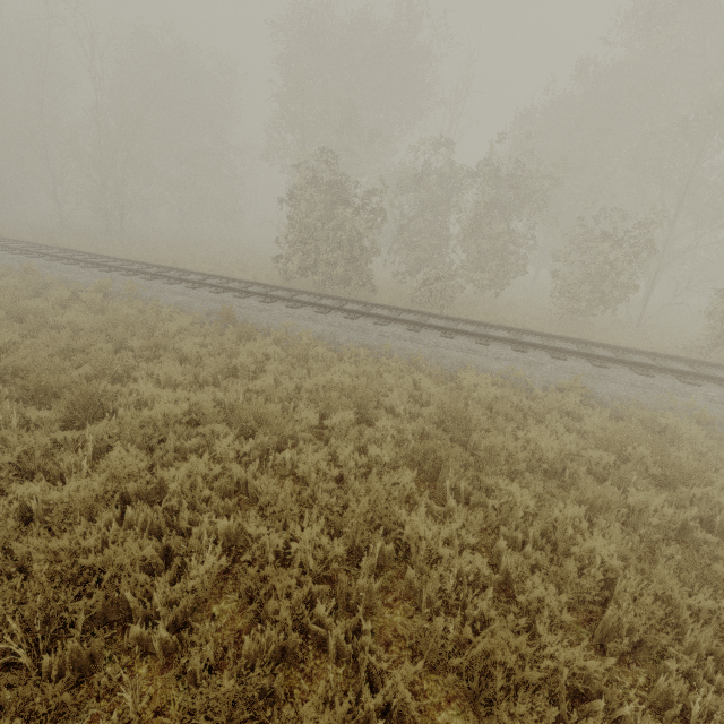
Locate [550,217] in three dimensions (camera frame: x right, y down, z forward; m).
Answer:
(10.63, -8.14, 20.44)

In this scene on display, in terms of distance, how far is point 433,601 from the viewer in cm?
346

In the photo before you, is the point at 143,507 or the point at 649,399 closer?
the point at 143,507

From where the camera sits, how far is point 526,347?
10.1 m

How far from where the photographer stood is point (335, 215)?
15.2 meters

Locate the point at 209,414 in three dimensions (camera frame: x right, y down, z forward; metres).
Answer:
(-2.46, 0.85, 5.86)

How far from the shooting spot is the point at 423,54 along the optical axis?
917 inches

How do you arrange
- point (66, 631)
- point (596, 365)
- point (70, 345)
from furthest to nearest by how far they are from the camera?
point (596, 365), point (70, 345), point (66, 631)

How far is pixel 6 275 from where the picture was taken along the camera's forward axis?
12.5m

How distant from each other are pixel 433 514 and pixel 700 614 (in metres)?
2.75

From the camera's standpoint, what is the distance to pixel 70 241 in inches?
894

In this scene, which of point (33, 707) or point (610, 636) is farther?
point (610, 636)

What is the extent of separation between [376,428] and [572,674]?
3.68 meters

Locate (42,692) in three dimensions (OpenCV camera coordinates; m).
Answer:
(-2.06, 2.13, 2.33)

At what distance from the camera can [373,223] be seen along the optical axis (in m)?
14.8

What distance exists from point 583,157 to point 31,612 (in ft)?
85.4

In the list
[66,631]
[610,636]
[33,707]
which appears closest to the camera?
[33,707]

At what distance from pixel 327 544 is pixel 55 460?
378cm

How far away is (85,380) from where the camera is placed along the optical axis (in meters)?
6.25

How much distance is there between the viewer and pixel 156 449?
16.5 feet

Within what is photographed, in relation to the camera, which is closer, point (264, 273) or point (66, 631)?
point (66, 631)

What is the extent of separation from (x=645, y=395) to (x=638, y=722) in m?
7.34

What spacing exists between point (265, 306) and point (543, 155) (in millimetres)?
21161
